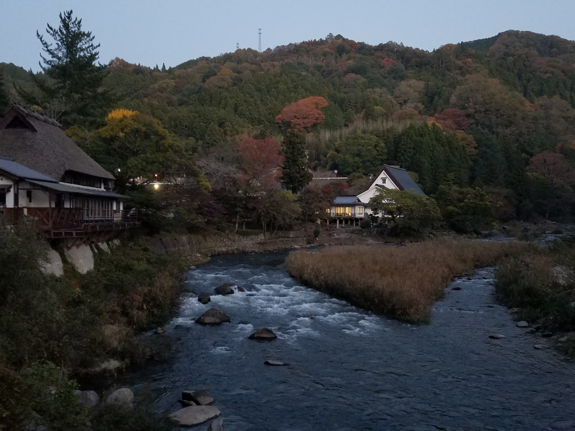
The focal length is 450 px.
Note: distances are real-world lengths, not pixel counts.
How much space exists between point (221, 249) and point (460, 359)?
74.4 ft

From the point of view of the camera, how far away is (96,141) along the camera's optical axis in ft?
95.6

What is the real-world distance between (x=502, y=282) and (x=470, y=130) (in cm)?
5715

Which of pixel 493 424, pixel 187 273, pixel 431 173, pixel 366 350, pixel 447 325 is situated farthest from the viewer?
pixel 431 173

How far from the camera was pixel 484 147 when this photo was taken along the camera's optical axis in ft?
205

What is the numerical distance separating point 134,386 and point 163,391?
58cm

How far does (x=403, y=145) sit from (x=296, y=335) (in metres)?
47.6

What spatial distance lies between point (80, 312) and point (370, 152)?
5086 cm

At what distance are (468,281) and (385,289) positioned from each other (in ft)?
24.8

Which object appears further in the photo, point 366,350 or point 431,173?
point 431,173

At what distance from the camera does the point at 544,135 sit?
7267cm

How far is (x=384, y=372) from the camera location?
9945 millimetres

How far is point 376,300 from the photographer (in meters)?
14.9

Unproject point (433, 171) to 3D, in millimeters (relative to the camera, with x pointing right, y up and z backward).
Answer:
(17485, 5207, -53473)

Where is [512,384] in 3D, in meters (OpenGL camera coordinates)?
(4.63, -3.48, -9.15)

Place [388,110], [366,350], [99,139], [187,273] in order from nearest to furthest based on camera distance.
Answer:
[366,350]
[187,273]
[99,139]
[388,110]

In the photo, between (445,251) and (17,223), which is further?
(445,251)

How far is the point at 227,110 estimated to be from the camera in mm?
66701

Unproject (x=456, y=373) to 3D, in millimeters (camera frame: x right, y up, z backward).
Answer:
(3694, -3466, -9773)

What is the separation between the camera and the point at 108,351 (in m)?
10.3

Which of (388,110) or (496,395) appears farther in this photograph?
(388,110)

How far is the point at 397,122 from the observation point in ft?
232

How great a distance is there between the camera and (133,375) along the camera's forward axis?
32.4 ft
